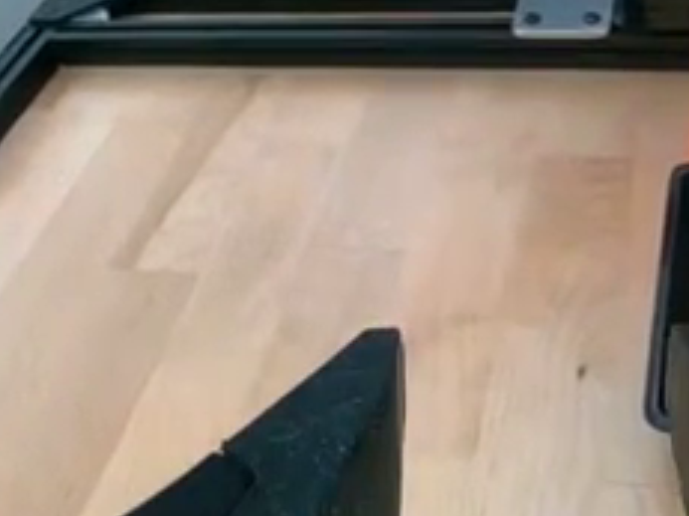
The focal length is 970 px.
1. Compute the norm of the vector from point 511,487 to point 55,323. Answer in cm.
21.6cm
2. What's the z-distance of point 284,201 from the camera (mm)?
466mm
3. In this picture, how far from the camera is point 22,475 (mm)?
388mm
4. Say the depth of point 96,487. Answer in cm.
37.8cm
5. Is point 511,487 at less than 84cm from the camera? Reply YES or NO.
YES
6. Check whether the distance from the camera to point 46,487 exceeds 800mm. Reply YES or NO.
NO
